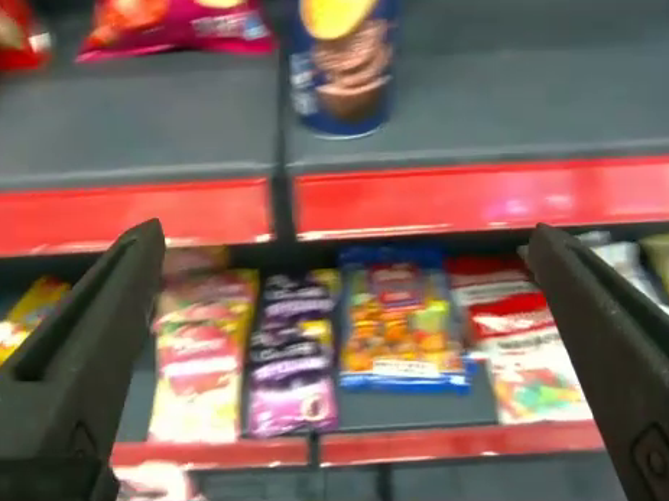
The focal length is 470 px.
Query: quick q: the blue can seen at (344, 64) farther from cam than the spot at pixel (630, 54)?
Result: no
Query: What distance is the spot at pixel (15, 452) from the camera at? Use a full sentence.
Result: The photo places the spot at pixel (15, 452) at a depth of 6.4 centimetres.
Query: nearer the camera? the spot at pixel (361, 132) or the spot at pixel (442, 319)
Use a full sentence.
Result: Of the spot at pixel (361, 132) and the spot at pixel (442, 319), the lower depth value goes to the spot at pixel (361, 132).
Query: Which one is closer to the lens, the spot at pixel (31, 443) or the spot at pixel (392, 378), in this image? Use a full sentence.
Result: Comparing the spot at pixel (31, 443) with the spot at pixel (392, 378), the nearer to the camera is the spot at pixel (31, 443).
